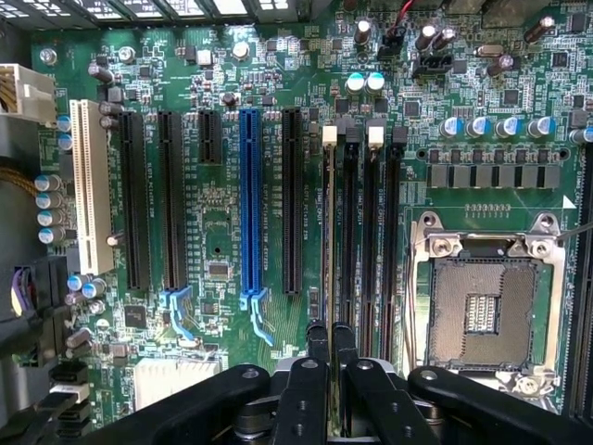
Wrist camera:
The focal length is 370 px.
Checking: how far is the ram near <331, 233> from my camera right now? About 18.3 cm
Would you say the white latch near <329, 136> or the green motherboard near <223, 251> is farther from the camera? The green motherboard
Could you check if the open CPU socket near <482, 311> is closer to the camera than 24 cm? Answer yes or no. Yes
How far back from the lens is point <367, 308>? About 18.5 cm
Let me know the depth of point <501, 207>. About 17.7 cm
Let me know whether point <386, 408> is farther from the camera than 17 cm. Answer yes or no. No
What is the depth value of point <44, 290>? About 18.3 cm
